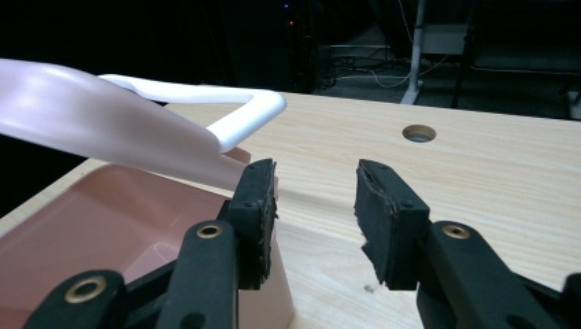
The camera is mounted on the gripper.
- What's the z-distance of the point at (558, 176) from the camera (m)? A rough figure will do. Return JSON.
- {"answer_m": 0.36}
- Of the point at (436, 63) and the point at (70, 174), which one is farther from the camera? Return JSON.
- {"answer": "point at (436, 63)"}
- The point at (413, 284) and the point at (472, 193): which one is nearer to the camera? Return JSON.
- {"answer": "point at (413, 284)"}
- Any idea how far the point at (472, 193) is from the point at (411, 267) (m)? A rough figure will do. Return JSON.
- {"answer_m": 0.34}
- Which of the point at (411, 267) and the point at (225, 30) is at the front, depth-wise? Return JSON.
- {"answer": "point at (411, 267)"}
